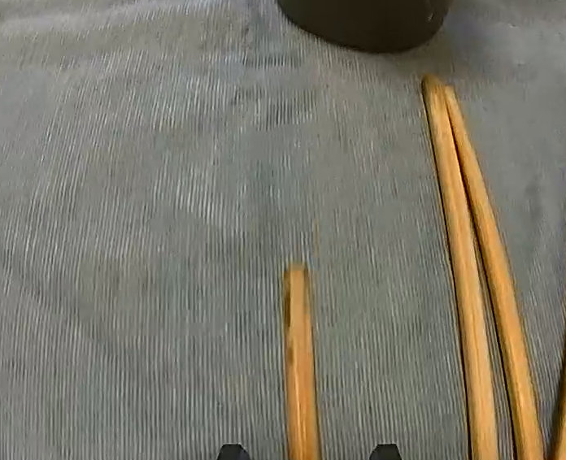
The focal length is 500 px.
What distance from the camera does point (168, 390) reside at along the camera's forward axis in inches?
5.01

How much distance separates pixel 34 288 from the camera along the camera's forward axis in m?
0.138

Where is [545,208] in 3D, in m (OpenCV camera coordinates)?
(0.094, -0.011, 0.165)

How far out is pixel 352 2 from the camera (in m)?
0.172

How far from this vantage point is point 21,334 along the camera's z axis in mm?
131

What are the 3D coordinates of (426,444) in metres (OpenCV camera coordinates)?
(0.040, 0.058, 0.124)

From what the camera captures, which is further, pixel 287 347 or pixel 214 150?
pixel 214 150

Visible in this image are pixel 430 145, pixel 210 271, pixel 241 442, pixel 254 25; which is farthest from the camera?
pixel 254 25

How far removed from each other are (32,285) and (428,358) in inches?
4.75

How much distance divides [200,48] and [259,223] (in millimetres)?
83

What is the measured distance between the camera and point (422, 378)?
13.3 cm

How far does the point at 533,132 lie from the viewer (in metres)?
0.182

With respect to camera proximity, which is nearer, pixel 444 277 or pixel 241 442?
pixel 241 442

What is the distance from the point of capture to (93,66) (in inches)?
7.12

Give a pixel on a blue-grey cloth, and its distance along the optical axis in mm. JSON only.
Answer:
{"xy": [30, 197], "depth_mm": 153}

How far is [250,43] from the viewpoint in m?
0.189

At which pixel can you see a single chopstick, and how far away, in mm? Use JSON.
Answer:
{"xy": [302, 408], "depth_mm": 125}

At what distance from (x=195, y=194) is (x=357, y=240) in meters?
0.052

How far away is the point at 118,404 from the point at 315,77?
132mm
